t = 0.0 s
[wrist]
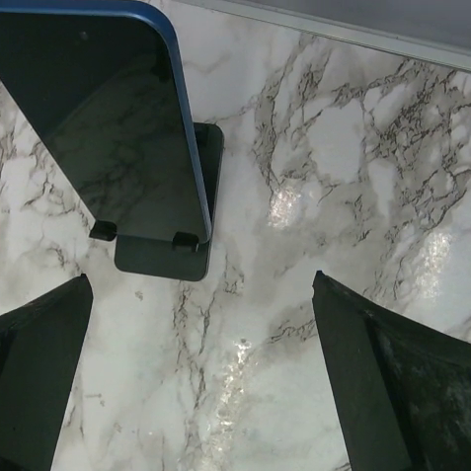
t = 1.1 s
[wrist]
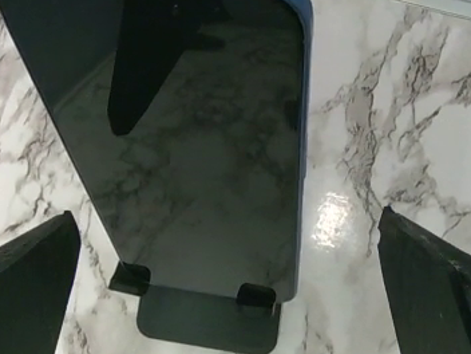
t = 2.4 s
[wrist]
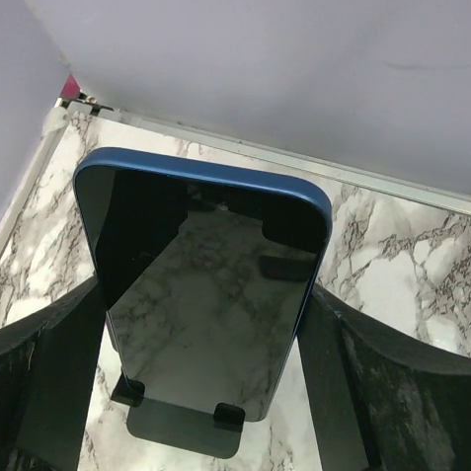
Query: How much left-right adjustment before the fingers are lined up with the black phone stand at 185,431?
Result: From here, 1.3 centimeters left.
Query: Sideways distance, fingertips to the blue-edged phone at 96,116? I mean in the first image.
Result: For the blue-edged phone at 96,116: 4.1 centimeters left.
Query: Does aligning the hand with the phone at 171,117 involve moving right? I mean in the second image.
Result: No
